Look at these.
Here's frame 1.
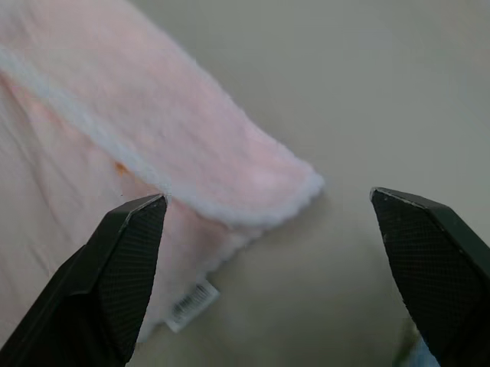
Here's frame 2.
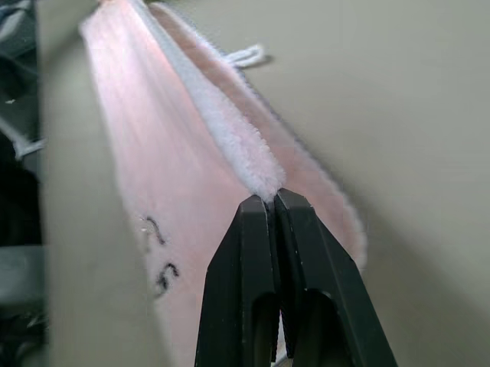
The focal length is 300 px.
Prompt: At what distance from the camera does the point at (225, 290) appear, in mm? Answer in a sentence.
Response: Seen from the camera, the point at (225, 290) lies at a depth of 60 millimeters.

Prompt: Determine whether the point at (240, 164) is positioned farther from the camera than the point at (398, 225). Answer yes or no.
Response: no

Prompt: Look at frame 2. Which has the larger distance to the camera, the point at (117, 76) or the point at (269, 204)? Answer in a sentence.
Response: Comparing the point at (117, 76) with the point at (269, 204), the object at greater depth is the point at (117, 76).

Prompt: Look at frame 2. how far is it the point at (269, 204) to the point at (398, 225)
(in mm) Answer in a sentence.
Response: The estimated distance from the point at (398, 225) to the point at (269, 204) is 92 millimeters.

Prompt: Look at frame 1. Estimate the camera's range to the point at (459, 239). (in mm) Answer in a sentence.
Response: Along the camera's viewing axis, the point at (459, 239) is 65 millimeters out.

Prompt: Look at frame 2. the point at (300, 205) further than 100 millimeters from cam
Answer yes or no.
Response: no

